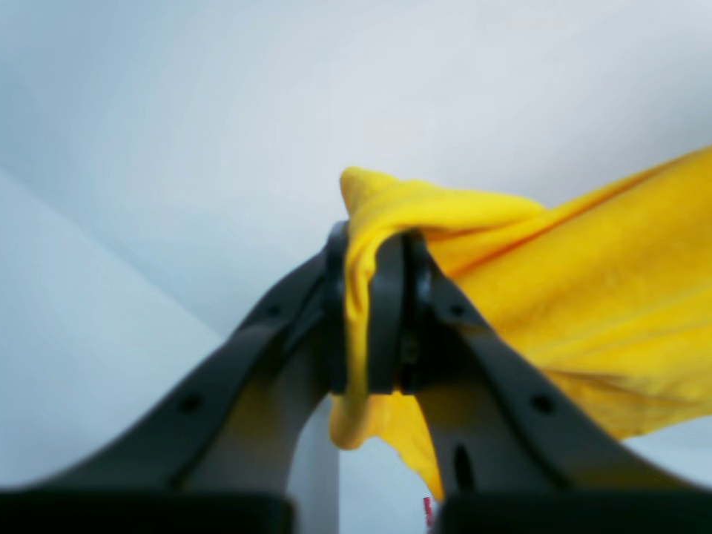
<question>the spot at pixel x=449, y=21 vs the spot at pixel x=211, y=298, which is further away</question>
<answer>spot at pixel x=211, y=298</answer>
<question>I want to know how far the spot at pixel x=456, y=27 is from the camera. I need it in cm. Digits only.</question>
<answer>41.9</answer>
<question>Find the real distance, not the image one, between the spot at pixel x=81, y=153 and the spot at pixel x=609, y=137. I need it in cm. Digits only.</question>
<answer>65.4</answer>
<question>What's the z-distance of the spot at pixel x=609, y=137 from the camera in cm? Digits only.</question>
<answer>49.4</answer>
